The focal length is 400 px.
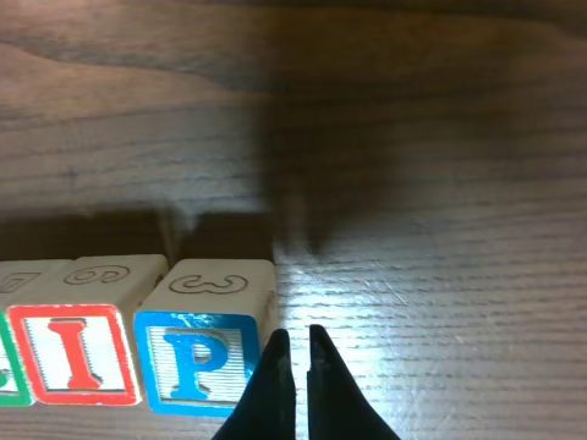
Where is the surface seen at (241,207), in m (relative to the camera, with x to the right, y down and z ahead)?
(-0.015, -0.004, 0.114)

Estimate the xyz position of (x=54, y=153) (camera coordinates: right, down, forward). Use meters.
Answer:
(-0.070, -0.019, 0.114)

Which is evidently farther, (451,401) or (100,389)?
(451,401)

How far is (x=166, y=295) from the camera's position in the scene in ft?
0.324

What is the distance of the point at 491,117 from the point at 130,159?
0.320 ft

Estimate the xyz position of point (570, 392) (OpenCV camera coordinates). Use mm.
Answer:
(84, 53, 121)

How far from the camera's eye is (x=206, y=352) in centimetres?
9.3

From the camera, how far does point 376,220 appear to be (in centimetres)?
11.1

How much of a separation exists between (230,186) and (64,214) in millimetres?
53

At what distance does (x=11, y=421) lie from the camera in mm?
148

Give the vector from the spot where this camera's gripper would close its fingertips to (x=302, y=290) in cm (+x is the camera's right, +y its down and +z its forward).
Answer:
(0.4, -1.3, 2.5)

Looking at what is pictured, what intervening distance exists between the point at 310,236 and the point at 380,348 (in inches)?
1.67

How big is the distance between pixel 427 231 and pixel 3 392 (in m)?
0.122

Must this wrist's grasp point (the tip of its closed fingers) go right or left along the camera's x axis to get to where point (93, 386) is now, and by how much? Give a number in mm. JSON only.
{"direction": "left", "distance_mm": 50}

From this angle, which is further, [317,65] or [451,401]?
[451,401]

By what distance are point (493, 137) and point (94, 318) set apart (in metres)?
0.109

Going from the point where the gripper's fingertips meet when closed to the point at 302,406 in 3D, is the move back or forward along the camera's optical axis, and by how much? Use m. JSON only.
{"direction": "back", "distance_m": 0.032}

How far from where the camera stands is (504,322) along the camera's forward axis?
0.381 feet

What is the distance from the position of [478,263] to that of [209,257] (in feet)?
0.254

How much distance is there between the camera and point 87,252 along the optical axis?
0.123 m

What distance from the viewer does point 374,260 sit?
0.376 feet

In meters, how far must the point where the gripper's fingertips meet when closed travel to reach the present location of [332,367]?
0.025

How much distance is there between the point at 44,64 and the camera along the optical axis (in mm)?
107

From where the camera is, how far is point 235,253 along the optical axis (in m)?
0.118
